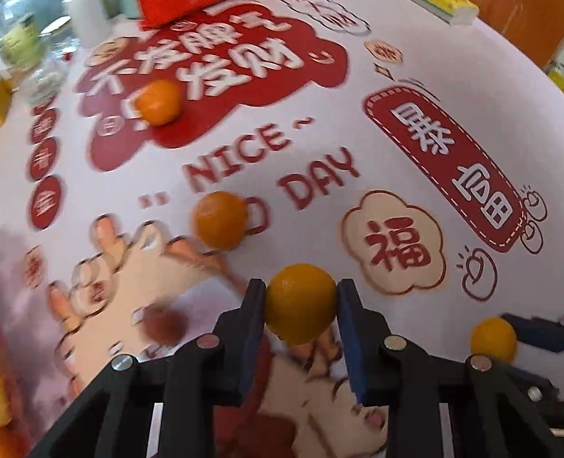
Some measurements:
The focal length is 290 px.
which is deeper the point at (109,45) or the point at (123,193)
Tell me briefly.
Looks like the point at (109,45).
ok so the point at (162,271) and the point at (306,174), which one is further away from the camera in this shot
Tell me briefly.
I think the point at (306,174).
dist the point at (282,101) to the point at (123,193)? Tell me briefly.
I get 0.171 meters.
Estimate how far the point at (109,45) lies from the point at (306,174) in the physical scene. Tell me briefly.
My estimate is 0.389 meters.
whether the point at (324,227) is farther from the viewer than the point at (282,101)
No.
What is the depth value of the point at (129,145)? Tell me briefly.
Somewhere near 0.240 meters.
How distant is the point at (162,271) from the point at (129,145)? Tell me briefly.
Best guess: 0.133 meters.
